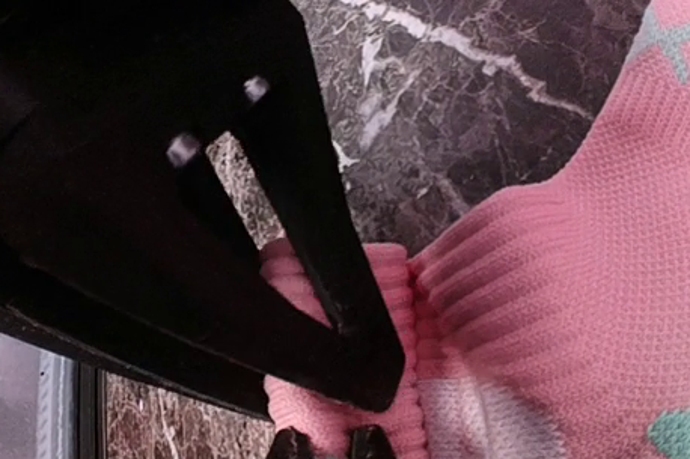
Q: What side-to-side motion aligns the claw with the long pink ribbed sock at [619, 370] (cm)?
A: The side offset from the fingertips to the long pink ribbed sock at [619, 370] works out to 4.2 centimeters right.
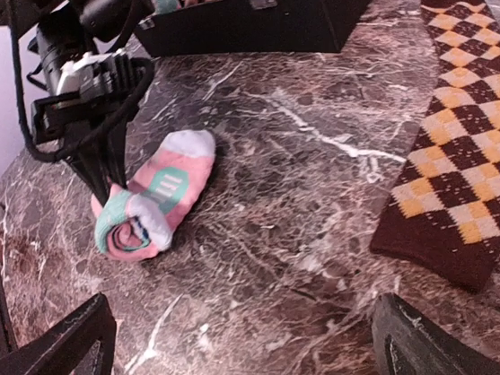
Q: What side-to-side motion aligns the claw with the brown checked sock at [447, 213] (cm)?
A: The side offset from the fingertips to the brown checked sock at [447, 213] works out to 11.4 centimeters right.
